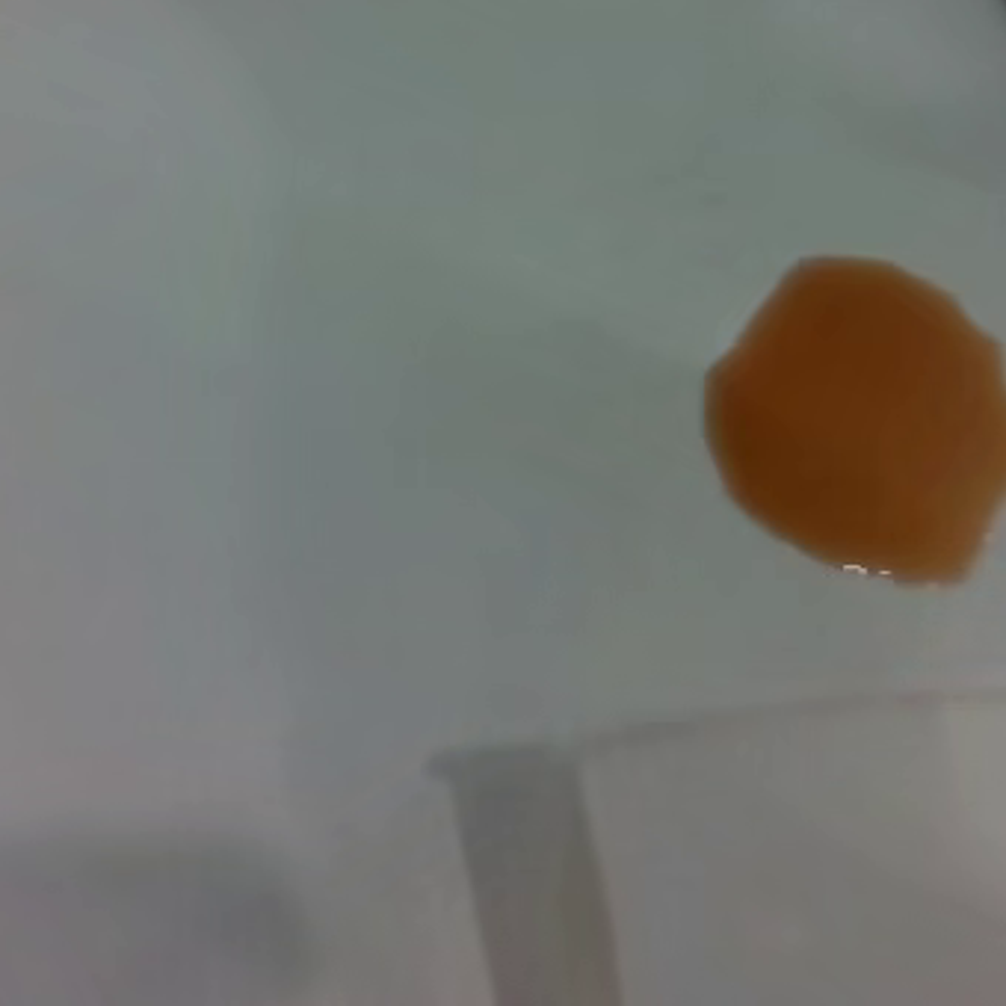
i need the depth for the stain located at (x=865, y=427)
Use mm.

267 mm

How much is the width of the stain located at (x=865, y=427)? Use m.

0.045 m

